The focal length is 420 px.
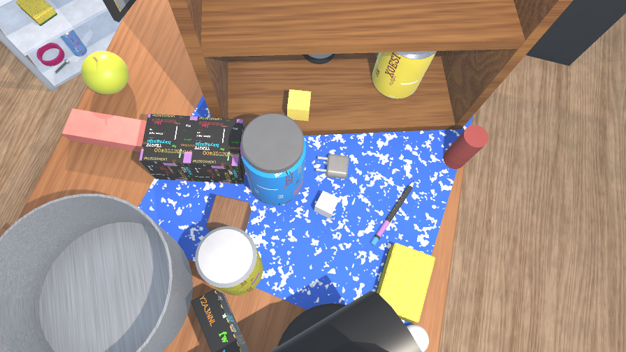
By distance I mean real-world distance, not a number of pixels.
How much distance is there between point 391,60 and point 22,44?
1.438 metres

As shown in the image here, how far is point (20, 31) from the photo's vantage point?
1.454 meters

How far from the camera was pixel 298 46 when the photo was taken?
1.416 feet

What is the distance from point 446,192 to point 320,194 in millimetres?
187

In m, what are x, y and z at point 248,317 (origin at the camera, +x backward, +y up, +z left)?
(-0.543, -0.184, 0.084)

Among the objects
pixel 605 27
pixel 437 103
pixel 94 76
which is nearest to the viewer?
pixel 94 76

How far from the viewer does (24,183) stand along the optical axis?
1492 mm

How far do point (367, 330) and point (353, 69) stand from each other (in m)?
0.434

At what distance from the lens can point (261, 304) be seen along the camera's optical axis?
0.550 meters

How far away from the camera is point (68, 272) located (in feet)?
1.788

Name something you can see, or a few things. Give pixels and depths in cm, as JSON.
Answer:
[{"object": "jar", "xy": [274, 158], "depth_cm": 46.7}, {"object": "cube", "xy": [326, 204], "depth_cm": 57.3}, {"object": "box", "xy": [193, 149], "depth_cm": 53.9}, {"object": "cylinder", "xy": [465, 147], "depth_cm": 56.4}]

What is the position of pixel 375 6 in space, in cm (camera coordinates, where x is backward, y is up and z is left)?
(-45.4, 18.4, -6.8)

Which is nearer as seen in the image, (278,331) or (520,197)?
(278,331)

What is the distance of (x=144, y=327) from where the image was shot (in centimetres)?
52.7

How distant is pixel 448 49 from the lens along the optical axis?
1.491ft

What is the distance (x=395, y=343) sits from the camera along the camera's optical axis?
1.110ft

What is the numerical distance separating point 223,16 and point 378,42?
0.165 meters

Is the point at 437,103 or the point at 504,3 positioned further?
the point at 437,103
